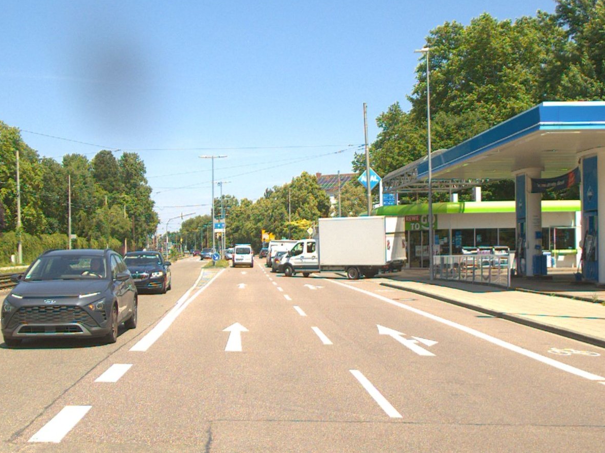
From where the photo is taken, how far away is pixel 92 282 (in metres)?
13.4

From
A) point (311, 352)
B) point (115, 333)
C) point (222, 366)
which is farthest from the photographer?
point (115, 333)

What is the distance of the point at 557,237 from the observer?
54094 millimetres

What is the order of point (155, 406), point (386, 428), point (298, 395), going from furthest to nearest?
point (298, 395)
point (155, 406)
point (386, 428)

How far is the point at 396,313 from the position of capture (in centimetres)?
2017

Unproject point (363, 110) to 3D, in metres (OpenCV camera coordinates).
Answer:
(4.16, -7.51, 57.01)

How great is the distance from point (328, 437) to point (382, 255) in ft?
128

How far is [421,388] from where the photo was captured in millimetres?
9341

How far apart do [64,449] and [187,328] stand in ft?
31.4

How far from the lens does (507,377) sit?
1040 cm

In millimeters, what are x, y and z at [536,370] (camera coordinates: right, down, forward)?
(3074, 1815, 11029)

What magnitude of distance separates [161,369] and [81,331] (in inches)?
114

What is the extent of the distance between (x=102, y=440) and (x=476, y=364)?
650 centimetres

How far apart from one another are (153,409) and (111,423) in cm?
78

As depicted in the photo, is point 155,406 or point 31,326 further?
point 31,326

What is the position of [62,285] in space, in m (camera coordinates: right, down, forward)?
(-3.78, 0.89, 12.94)

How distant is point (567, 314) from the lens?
18.9m

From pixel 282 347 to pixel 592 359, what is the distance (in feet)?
15.4

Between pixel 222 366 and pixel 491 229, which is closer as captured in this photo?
pixel 222 366

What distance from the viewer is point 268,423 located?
718cm

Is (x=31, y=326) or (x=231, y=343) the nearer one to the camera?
(x=31, y=326)

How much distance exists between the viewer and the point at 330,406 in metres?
8.06

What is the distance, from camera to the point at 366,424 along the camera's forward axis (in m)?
7.30
